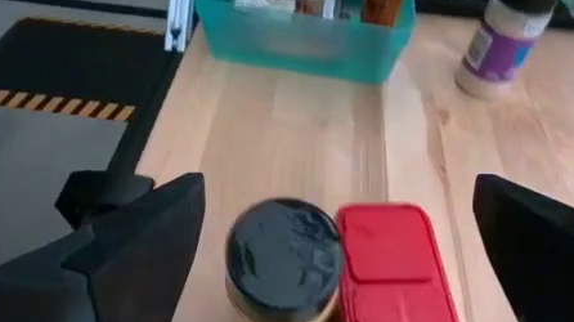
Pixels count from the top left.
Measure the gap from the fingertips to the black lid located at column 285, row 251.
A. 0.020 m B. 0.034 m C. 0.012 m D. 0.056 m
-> D
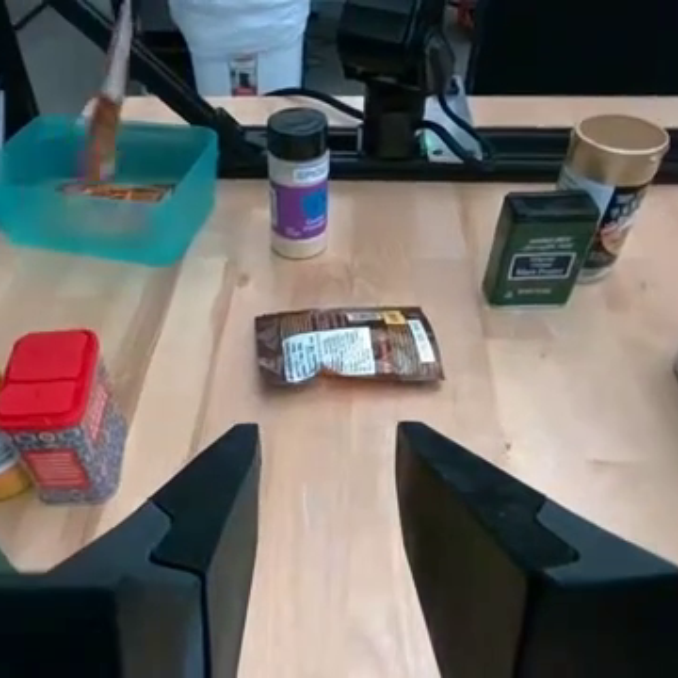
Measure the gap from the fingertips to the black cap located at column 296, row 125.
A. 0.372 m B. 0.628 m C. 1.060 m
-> A
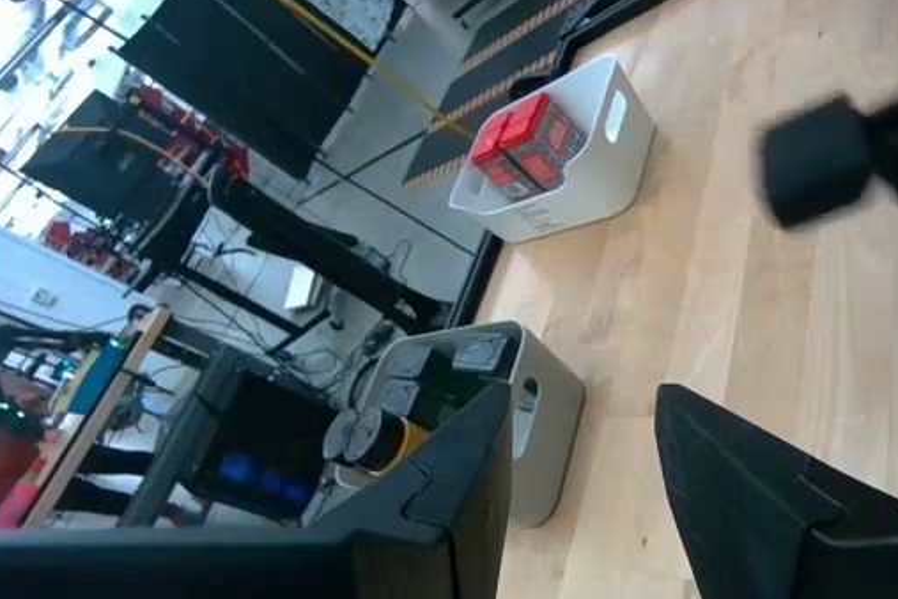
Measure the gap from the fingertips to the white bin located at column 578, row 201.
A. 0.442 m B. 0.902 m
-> A
